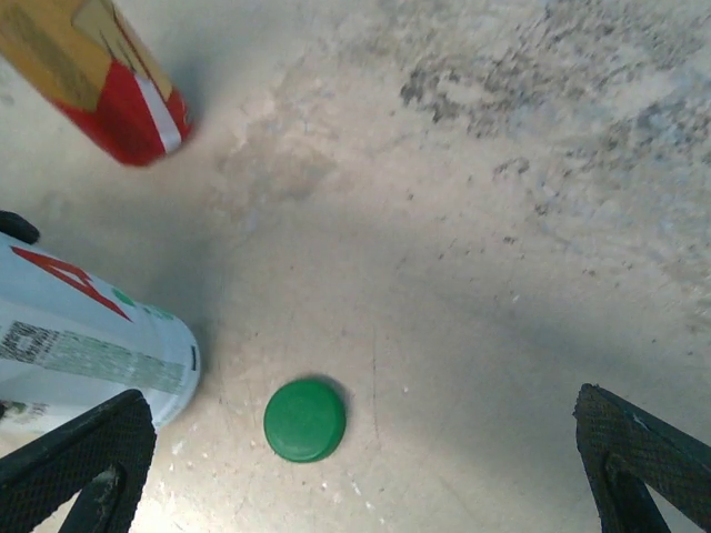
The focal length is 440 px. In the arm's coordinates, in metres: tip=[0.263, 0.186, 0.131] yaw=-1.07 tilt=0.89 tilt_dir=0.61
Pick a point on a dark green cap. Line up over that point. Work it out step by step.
Dark green cap: pixel (304, 415)
Spot straight below the gripper: (401, 431)
Error right in the image ≈ -0.046 m
Error up in the image ≈ 0.007 m
Image right, in the arm's axes = (cos(yaw), sin(yaw)) = (cos(-1.07), sin(-1.07)) = (0.480, -0.877)
Image up, in the arm's axes = (-sin(yaw), cos(yaw)) = (0.877, 0.480)
Move = error right · image right + error up · image up = -0.046 · (0.480, -0.877) + 0.007 · (0.877, 0.480) = (-0.016, 0.044) m
New position = tip + move = (0.263, 0.186) + (-0.016, 0.044) = (0.247, 0.230) m
Distance to move = √((-0.016)² + 0.044²) = 0.047 m
Already lined up (within 0.02 m)? 0.047 ≥ 0.02, so no
